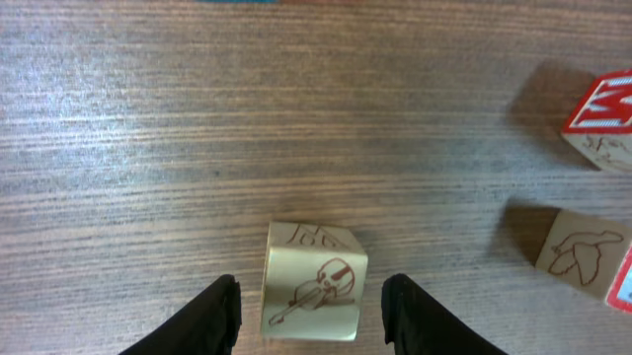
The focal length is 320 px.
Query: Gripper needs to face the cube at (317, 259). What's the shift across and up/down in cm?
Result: Right: 0.1 cm / up: 1.0 cm.
